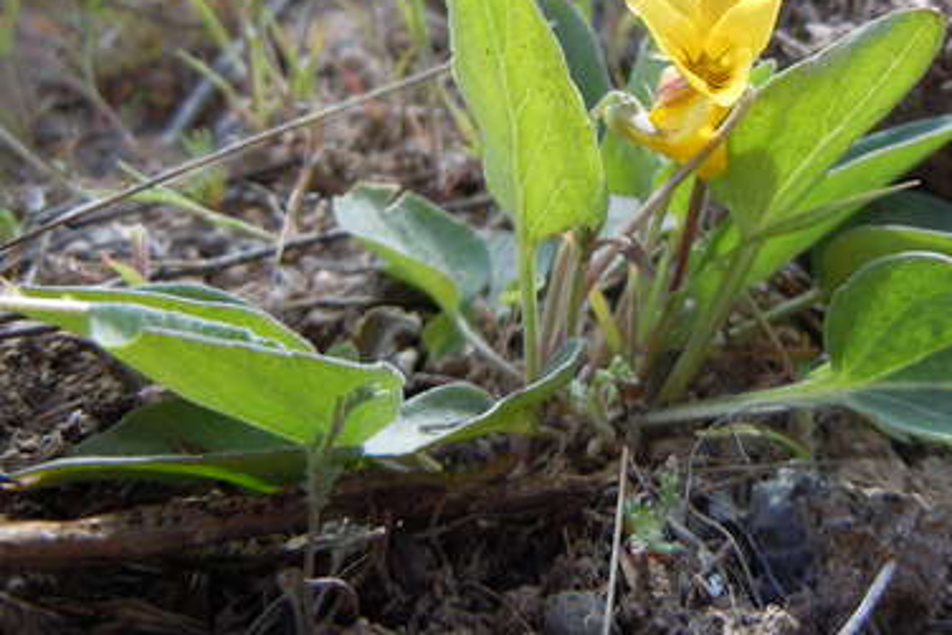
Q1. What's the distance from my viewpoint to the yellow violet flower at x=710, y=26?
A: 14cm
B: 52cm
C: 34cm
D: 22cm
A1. D

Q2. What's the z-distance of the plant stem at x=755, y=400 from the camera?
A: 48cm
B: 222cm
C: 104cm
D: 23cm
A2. D

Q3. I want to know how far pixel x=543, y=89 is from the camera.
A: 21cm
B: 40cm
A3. A

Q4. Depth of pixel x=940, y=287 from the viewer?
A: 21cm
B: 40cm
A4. A

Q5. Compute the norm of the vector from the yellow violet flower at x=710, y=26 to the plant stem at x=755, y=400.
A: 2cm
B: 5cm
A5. B

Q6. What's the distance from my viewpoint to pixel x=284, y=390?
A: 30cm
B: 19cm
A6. B

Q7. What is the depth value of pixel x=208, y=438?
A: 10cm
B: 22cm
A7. B

